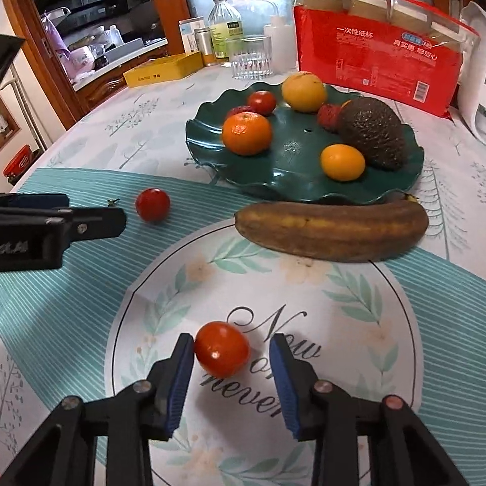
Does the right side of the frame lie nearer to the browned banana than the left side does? yes
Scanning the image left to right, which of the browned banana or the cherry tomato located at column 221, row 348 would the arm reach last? the browned banana
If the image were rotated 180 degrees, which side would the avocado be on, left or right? left
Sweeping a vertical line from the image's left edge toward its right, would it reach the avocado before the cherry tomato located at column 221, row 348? no
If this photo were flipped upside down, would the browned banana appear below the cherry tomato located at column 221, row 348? yes
